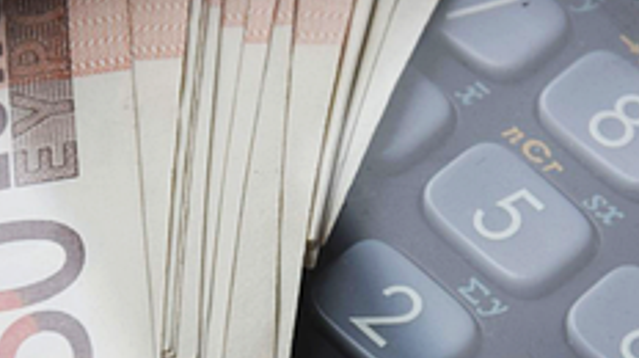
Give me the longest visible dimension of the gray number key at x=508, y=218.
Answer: About 1.1 centimeters
